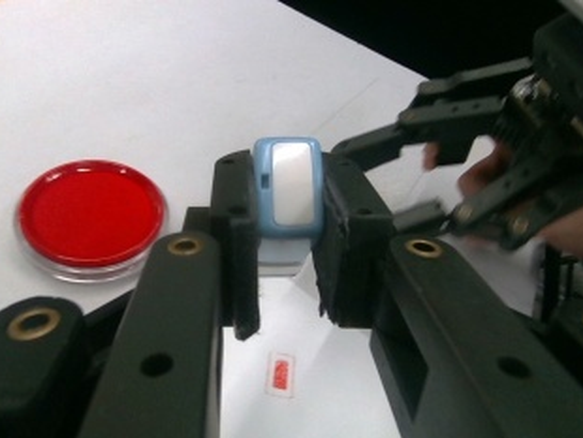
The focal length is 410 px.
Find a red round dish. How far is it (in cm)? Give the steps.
Position in the image: (91, 215)
Endpoints: (17, 214), (164, 214)
Apparent span = 164 - 17 = 147 px
True span ≈ 7.4 cm
Distance = focal length × true span / apparent span = 410 × 7.4 / 147 = 20.6 cm
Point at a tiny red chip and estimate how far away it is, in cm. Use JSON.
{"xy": [281, 373], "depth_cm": 20.2}
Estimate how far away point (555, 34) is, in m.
0.176
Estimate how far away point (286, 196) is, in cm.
10.0
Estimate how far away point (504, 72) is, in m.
0.208
